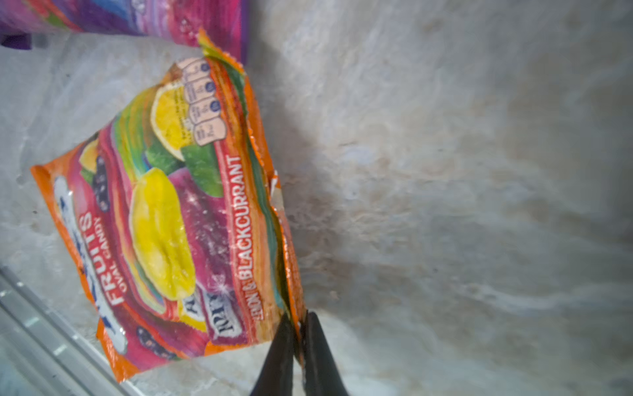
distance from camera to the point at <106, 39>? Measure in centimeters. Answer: About 12.2 cm.
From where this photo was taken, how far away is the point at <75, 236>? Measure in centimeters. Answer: Maybe 10.4 cm.
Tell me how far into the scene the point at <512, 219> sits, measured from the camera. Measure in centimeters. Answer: Close to 8.8 cm.
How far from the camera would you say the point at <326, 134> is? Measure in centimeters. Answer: Roughly 10.1 cm from the viewpoint.
